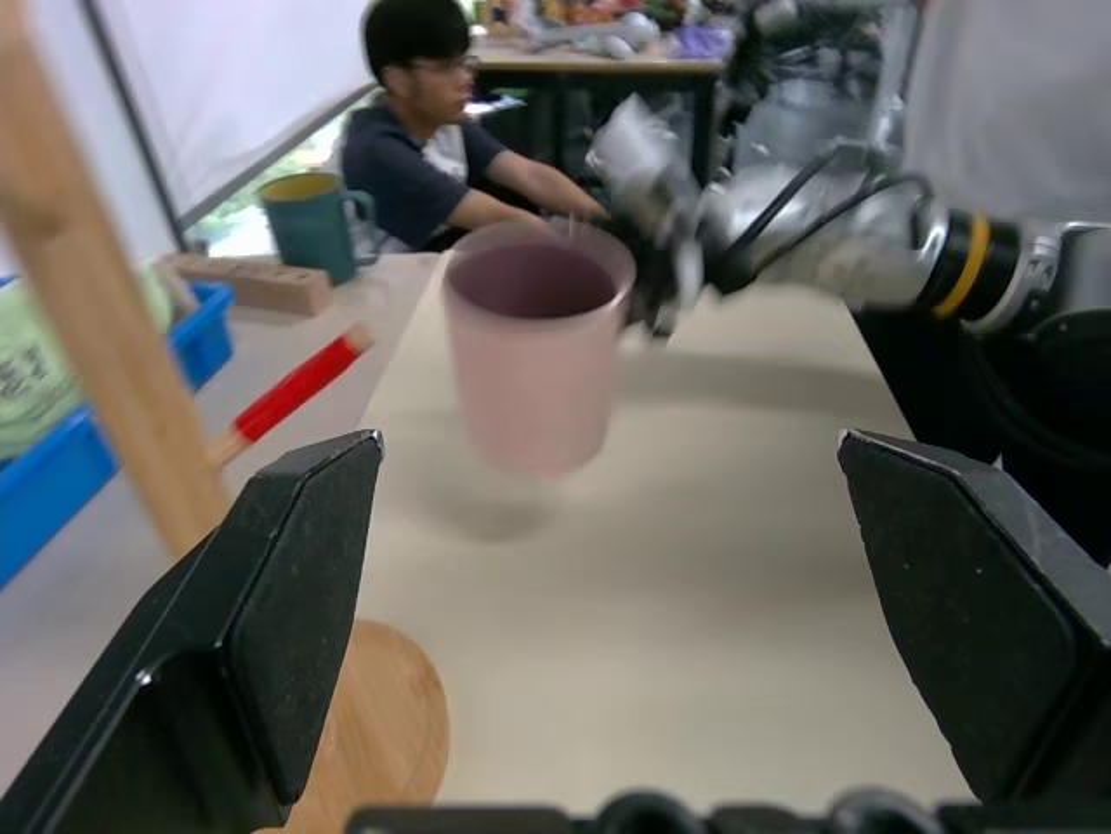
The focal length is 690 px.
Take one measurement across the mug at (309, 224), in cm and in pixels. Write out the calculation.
Actual size ≈ 10.7 cm
Edge pixels: (293, 264), (331, 175)
Size in the image = √((331 - 293)² + (264 - 175)²) = 97 px
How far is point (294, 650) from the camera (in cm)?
7.1
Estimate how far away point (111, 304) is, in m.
0.17
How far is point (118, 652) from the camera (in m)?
0.06
